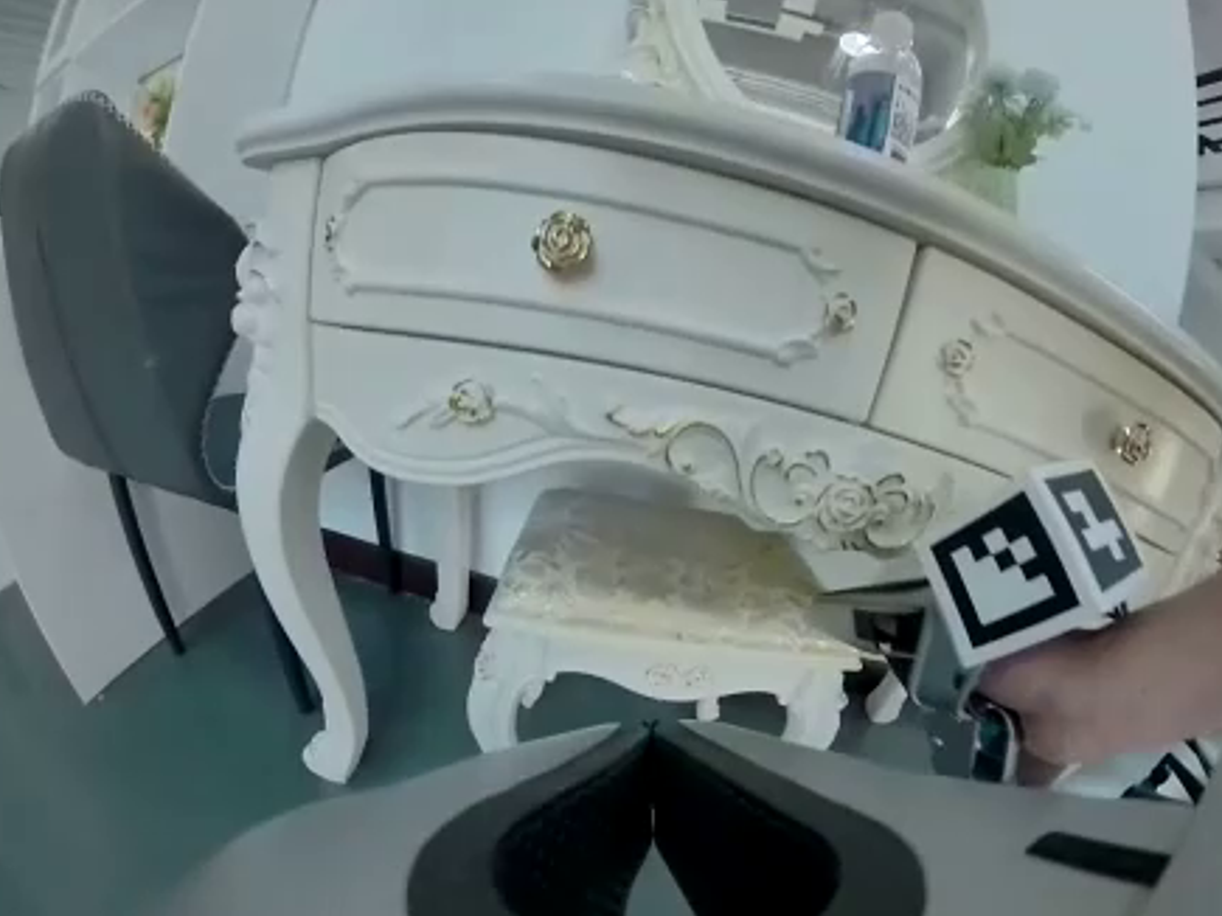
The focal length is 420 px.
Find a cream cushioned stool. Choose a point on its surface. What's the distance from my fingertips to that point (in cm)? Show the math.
Where the fingertips would meet: at (669, 715), depth ≈ 11.0 cm
Cream cushioned stool: at (684, 605), depth ≈ 36.5 cm
Forward = object depth - fingertip depth = 36.5 - 11.0 = 25.5 cm
Right of the fingertips ≈ 3.0 cm
Down from the fingertips ≈ 2.2 cm
Total distance = √(forward² + right² + down²) = √(25.5² + 3.0² + 2.2²) = 25.8 cm
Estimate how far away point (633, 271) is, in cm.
22.1
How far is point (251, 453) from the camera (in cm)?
28.7
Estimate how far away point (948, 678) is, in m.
0.162
